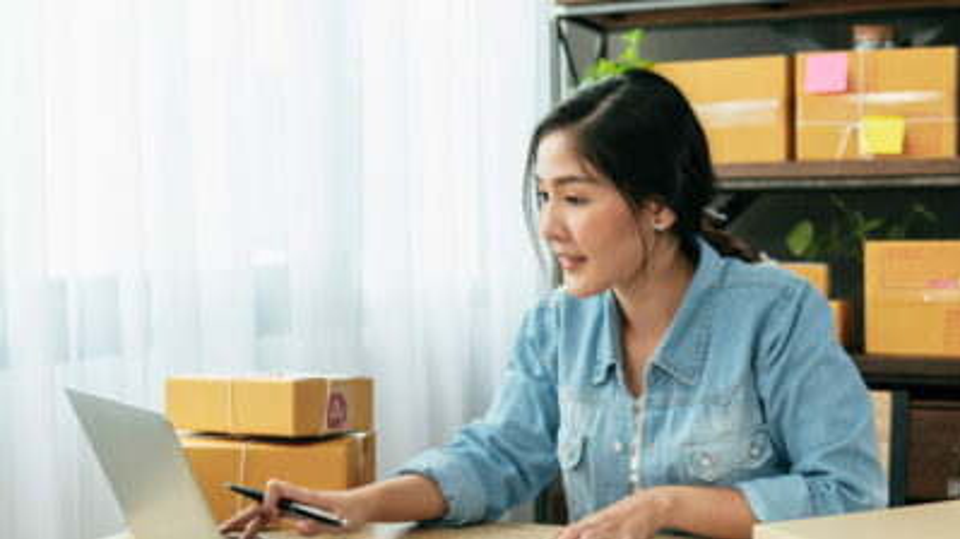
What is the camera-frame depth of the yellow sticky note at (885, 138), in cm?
258.4
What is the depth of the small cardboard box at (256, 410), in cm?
149.8
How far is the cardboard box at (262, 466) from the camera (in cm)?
147.9
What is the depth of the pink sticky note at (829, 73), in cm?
259.6
